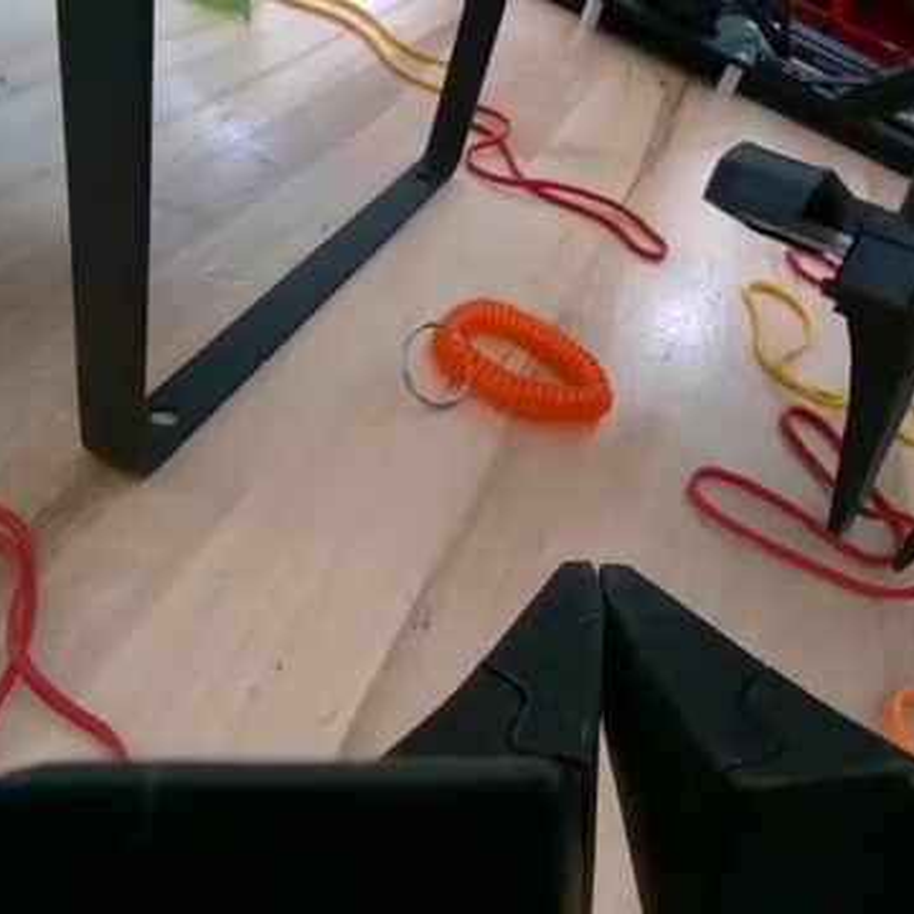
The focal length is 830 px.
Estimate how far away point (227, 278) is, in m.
0.25
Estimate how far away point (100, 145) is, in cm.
13.3
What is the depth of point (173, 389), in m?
0.21
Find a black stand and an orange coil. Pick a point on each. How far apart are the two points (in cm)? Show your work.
Black stand: at (138, 427), depth: about 17.8 cm
Orange coil: at (572, 402), depth: about 25.2 cm
Offset across the image: about 9.9 cm
Depth offset = 25.2 - 17.8 = 7.4 cm
Straight-line distance = sqrt(offset across the image^2 + depth offset^2) = sqrt(9.9^2 + 7.4^2) = 12.4 cm
